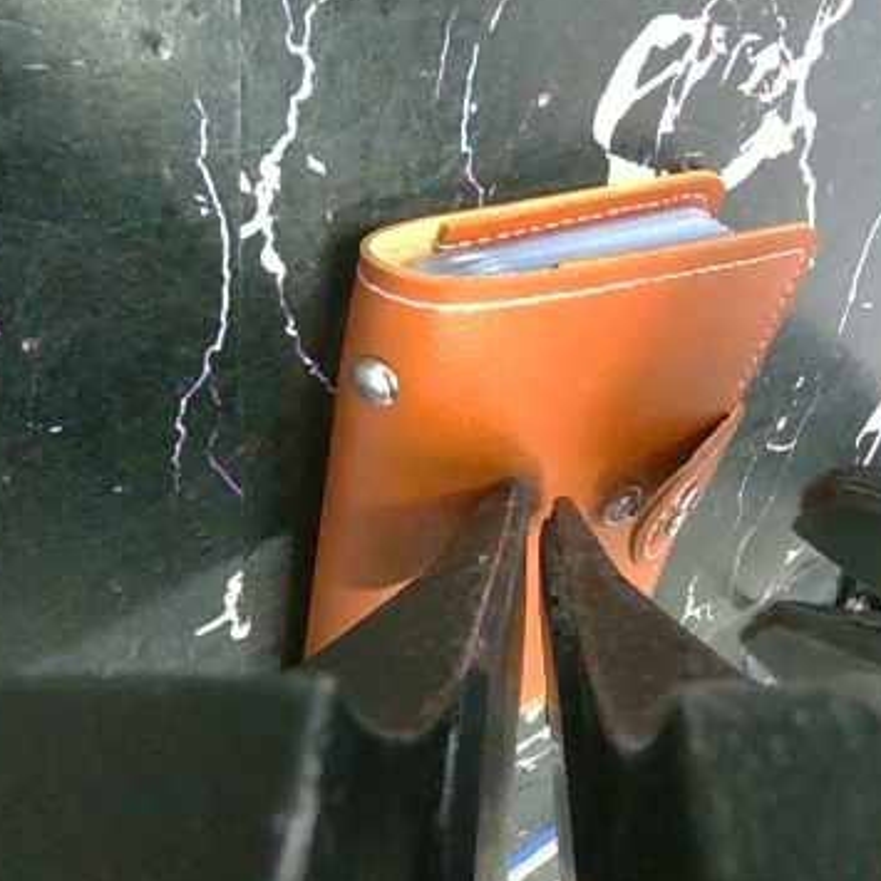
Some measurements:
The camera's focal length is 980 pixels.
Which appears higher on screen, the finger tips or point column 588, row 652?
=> the finger tips
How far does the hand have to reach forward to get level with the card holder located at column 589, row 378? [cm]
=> approximately 0.9 centimetres
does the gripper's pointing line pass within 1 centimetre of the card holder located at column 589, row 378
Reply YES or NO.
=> NO
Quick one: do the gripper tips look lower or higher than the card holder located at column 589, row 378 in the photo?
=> lower
